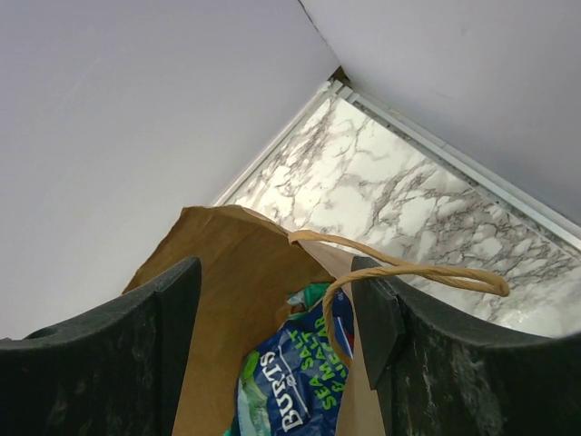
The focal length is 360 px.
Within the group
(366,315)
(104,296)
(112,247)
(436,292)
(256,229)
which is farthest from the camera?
(104,296)

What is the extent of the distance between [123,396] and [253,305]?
1.085ft

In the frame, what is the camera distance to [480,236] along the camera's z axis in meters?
0.415

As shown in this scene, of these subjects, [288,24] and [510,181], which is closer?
[510,181]

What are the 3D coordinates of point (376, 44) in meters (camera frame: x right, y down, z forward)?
(0.108, -0.223, 0.453)

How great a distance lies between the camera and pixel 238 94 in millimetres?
572

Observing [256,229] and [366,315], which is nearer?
[366,315]

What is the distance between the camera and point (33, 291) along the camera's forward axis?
60.2cm

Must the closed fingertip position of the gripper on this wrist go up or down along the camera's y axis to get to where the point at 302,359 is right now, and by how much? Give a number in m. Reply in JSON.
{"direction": "down", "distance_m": 0.112}

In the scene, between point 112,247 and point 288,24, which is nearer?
point 288,24

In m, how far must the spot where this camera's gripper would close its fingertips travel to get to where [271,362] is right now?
0.233

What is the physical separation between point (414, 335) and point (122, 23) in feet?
1.642

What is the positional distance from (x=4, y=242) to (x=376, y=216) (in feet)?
1.797

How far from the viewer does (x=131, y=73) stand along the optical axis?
47.3 cm

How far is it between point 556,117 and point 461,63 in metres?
0.097

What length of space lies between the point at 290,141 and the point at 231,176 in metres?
0.130

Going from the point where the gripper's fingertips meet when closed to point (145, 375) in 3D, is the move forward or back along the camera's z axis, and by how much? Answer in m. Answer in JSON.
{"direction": "back", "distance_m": 0.060}

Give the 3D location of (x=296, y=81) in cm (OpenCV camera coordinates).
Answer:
(0.7, -23.8, 61.4)

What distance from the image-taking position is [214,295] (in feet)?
1.110

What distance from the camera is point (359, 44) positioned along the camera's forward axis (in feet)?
1.625

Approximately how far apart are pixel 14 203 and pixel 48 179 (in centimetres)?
5.6

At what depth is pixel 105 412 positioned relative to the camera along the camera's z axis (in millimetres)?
72

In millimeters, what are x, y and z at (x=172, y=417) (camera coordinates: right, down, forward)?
(-37, 62, 111)

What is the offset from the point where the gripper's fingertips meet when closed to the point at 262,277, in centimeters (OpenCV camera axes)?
(-2.3, 4.1, 22.0)

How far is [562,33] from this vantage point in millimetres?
224

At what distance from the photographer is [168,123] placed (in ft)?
1.781

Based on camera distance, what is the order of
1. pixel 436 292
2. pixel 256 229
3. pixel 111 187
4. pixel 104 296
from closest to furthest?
pixel 256 229 < pixel 436 292 < pixel 111 187 < pixel 104 296
